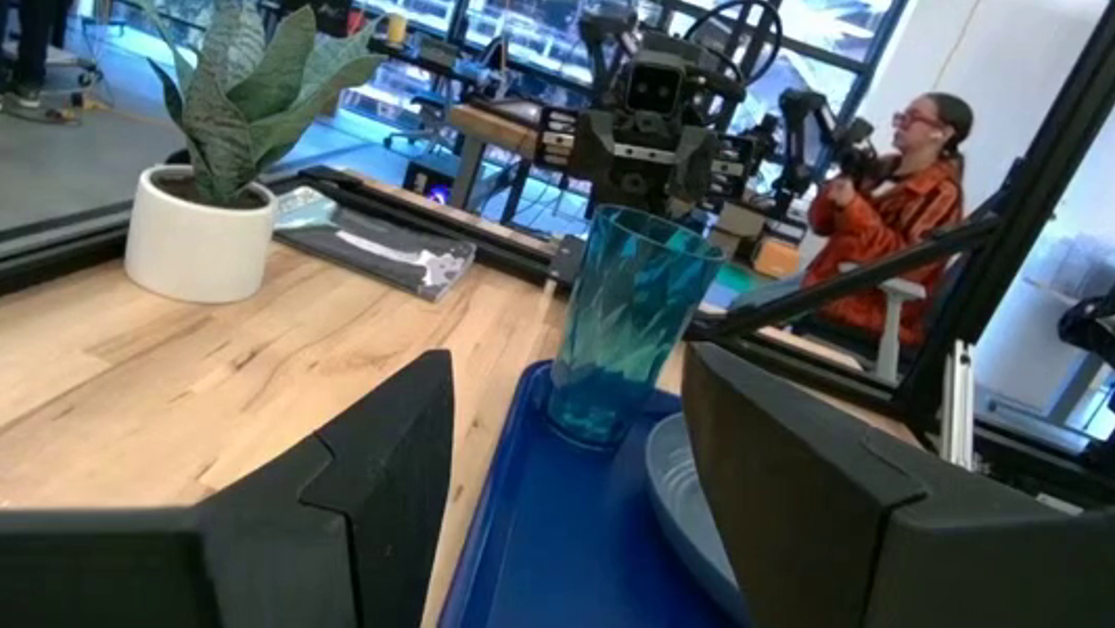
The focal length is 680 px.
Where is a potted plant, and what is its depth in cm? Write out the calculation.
Pixel: (243, 101)
Opposite edges: (148, 287), (243, 5)
Size in pixels = sqrt((243 - 148)**2 + (287 - 5)**2) = 298 px
True size ~ 21.9 cm
Depth = focal length * true size / size in pixels = 680 * 21.9 / 298 = 50.0 cm
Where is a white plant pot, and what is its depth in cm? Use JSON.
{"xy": [197, 248], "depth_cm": 48.1}
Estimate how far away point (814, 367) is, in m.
0.765
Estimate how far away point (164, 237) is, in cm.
47.7
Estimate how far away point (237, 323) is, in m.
0.486
